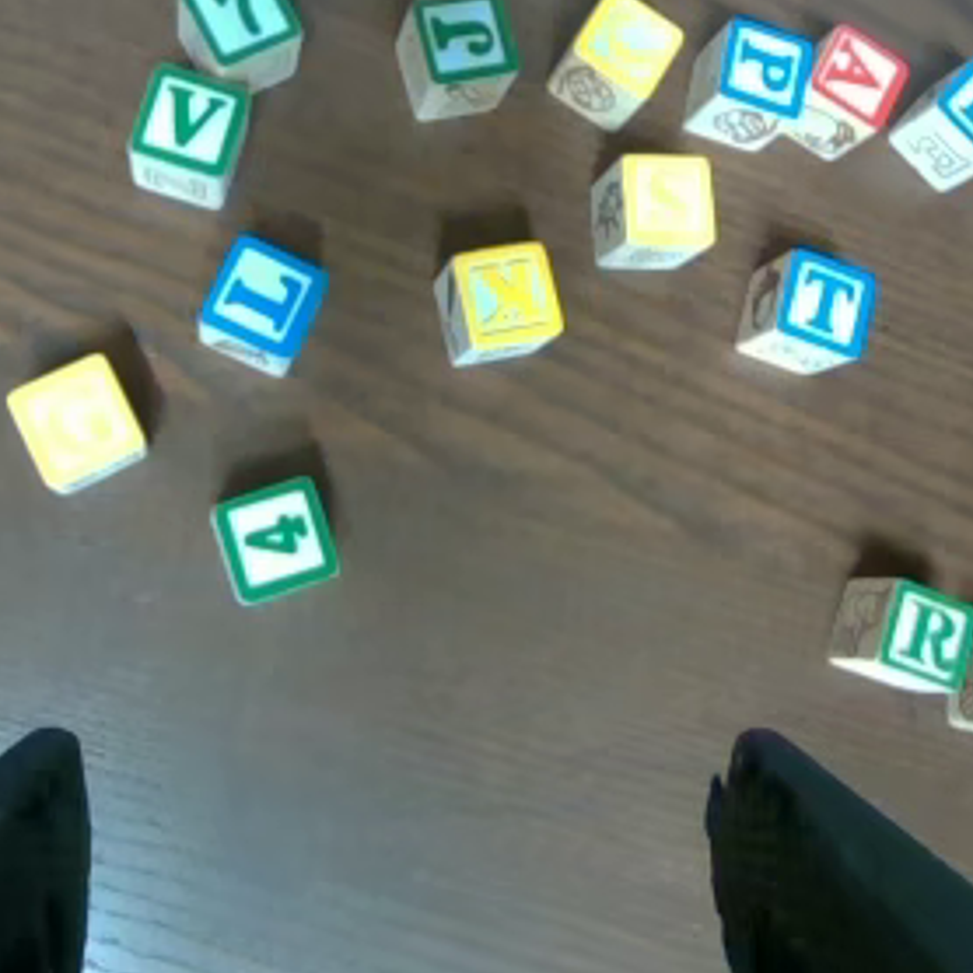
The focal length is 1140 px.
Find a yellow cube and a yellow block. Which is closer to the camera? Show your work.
Yellow cube: pixel (71, 407), depth ~ 32.4 cm
Yellow block: pixel (631, 40), depth ~ 37.3 cm
Depths: 32.4 < 37.3
Closer: yellow cube
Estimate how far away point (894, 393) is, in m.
0.402
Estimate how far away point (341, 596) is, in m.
0.359
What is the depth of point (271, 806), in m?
0.345
